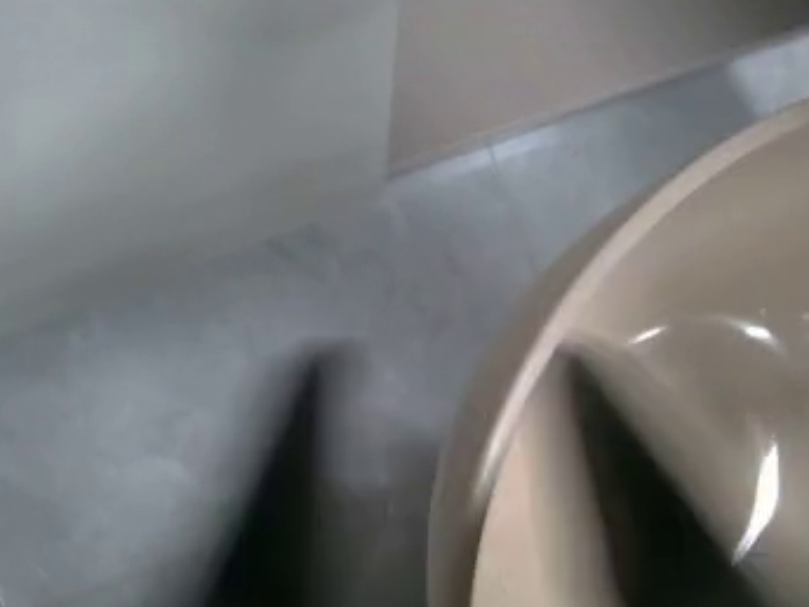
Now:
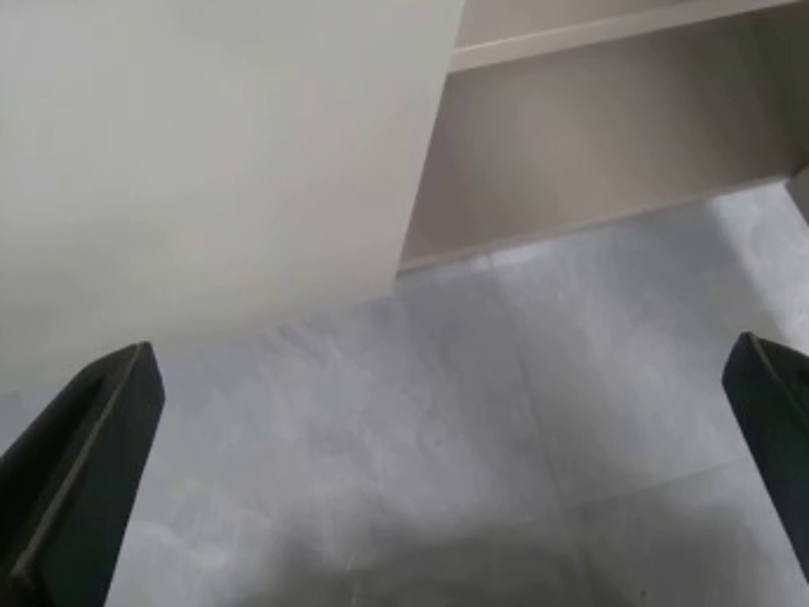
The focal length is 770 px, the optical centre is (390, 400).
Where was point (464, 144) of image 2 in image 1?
[451, 22]
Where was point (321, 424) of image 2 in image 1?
[325, 344]
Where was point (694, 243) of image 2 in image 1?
[715, 113]
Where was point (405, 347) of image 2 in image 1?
[408, 254]
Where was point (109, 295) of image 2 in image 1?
[73, 224]
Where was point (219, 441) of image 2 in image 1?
[222, 370]
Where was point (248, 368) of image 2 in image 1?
[243, 291]
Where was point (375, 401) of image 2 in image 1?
[380, 314]
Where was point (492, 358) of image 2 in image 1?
[501, 259]
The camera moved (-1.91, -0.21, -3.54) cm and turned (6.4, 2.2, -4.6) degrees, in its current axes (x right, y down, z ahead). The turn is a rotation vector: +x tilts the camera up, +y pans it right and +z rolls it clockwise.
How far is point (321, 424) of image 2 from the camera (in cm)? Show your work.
Match in image 1: (325, 344)
Lens distortion: small
Without the rotation = (325, 344) rotated by (-6.4, -2.2, 4.6) degrees = (297, 424)
Shift in x = 297 − 321 = -24 px
Pixels from centre = 297 − 390 = -93 px
Depth = (focal length × move right − pixels from centre × move ahead) / shift = (770 × (-1.91) − (-93) × (-3.54)) / (-24) = (-1470.7 − 329.22) / (-24) = -1799.92 / (-24) = 75.0 cm
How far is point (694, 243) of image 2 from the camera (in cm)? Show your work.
Match in image 1: (715, 113)
Lens distortion: small
Without the rotation = (715, 113) rotated by (-6.4, -2.2, 4.6) degrees = (688, 235)
Shift in y = 235 − 243 = -8 px, too small to triangulate
Depth ≈ 81.2 cm
